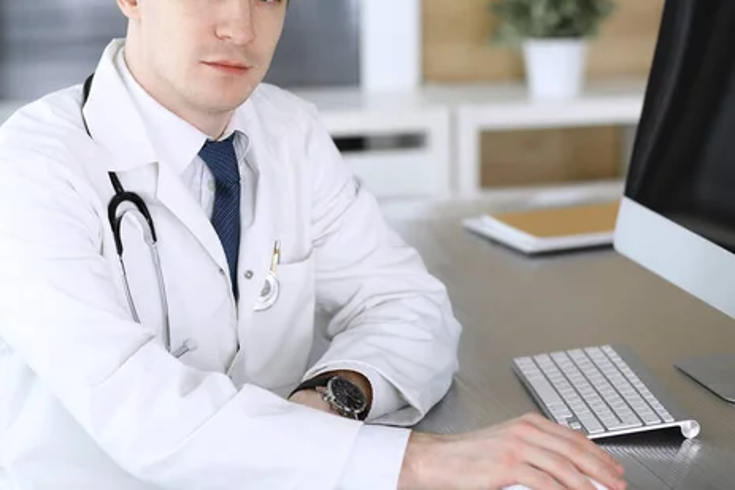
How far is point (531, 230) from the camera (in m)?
2.842
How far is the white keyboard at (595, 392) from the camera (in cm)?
225.2
